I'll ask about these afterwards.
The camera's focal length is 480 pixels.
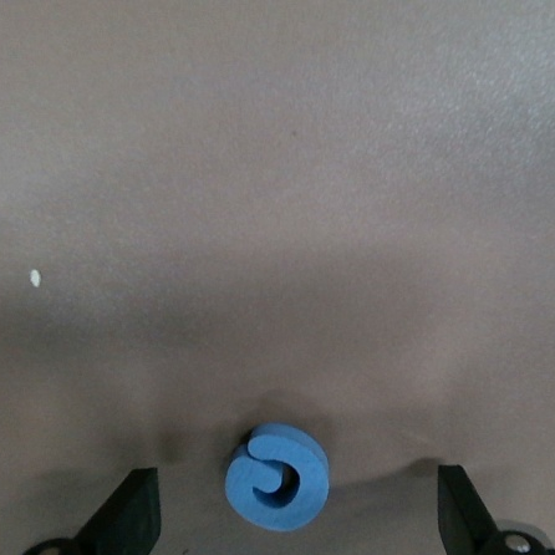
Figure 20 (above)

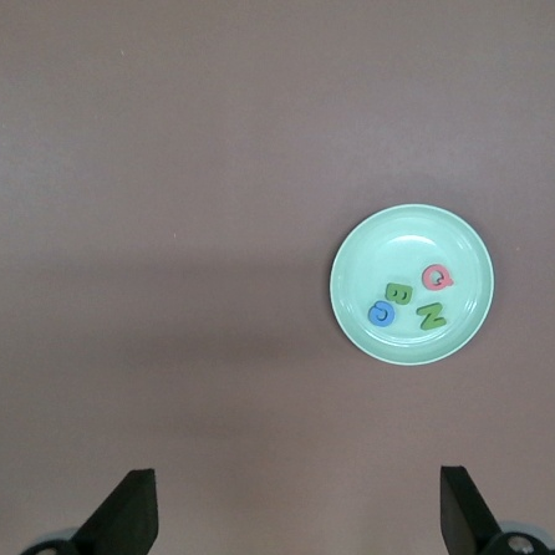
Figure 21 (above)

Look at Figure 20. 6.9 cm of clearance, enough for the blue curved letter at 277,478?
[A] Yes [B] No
A

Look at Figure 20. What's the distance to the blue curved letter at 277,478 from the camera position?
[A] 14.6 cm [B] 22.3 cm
A

